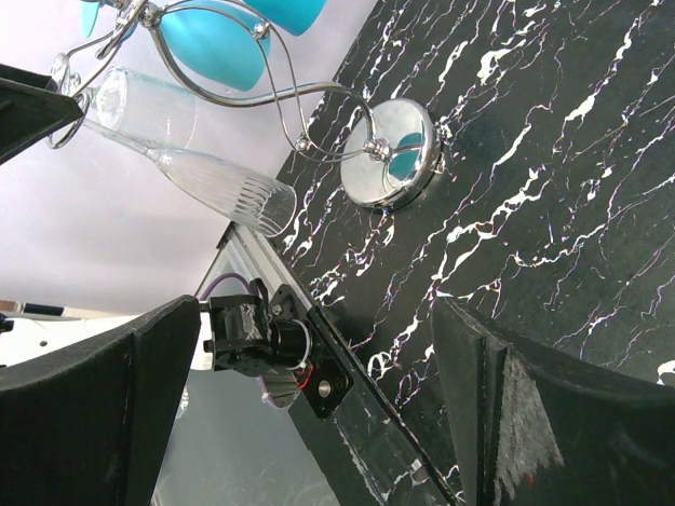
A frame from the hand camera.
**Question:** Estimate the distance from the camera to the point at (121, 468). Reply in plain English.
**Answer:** Relative to the camera, the point at (121, 468) sits at a depth of 9.2 cm.

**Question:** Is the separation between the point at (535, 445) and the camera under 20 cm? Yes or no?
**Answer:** Yes.

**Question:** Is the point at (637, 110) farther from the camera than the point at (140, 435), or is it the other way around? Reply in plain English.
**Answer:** Looking at the point at (637, 110) and the point at (140, 435), the one further back is the point at (637, 110).

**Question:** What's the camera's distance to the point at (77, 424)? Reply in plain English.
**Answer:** Judging by eye, the point at (77, 424) is 7.5 cm from the camera.

